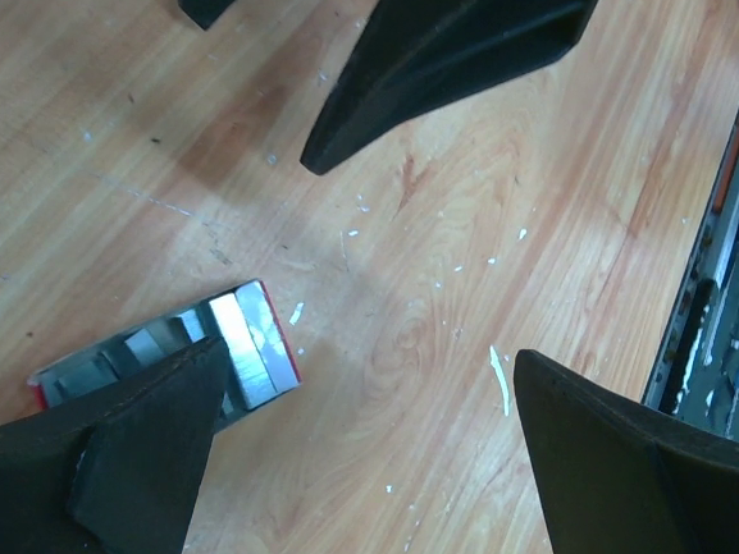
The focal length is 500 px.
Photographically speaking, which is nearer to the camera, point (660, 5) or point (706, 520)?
point (706, 520)

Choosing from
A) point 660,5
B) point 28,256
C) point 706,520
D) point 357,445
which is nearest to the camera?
point 706,520

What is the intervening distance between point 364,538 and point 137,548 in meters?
0.110

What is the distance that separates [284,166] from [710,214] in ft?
1.089

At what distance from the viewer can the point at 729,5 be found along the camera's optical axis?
15.63 inches

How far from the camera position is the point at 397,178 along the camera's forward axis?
205mm

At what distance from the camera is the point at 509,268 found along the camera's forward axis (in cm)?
23.8

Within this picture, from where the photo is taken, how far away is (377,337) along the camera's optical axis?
19.4cm

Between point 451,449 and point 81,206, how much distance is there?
16.5cm

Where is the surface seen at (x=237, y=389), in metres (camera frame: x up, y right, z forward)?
(-0.035, -0.040, 0.152)

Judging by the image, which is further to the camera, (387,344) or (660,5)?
(660,5)

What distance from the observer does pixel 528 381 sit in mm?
134

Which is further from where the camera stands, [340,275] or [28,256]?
[340,275]

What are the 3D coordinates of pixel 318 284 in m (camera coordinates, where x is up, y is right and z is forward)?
(-0.003, -0.019, 0.182)

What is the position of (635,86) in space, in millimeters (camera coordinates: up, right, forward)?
(119, 166, 312)

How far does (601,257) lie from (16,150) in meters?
0.269

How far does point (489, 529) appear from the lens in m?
0.220

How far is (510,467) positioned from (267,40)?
20.7 cm

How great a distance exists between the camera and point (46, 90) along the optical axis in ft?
0.457

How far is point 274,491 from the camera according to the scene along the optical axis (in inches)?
6.58

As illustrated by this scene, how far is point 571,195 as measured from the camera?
0.882 feet

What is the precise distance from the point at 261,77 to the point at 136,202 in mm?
62

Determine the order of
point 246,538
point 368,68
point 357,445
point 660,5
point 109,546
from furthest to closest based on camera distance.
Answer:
1. point 660,5
2. point 357,445
3. point 246,538
4. point 368,68
5. point 109,546
